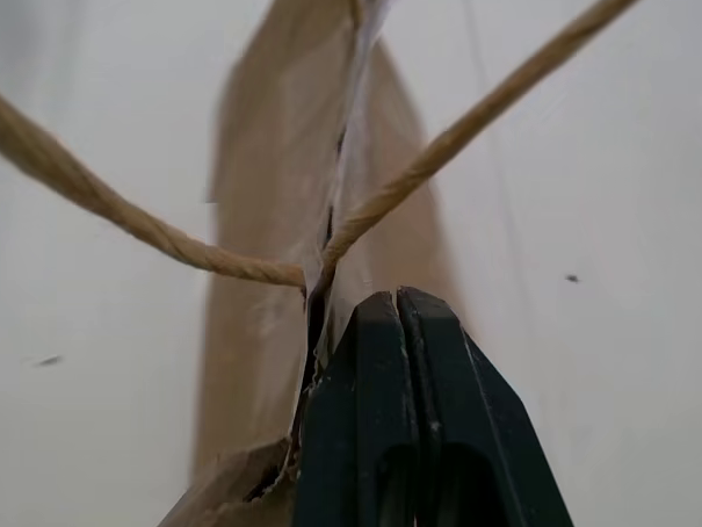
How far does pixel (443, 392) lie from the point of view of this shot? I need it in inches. 2.5 in.
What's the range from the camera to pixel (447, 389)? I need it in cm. 6.4 cm.
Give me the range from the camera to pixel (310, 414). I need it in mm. 63 mm.
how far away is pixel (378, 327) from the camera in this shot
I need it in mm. 75 mm.
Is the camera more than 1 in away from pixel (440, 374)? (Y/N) Y.
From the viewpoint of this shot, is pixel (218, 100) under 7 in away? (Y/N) N.
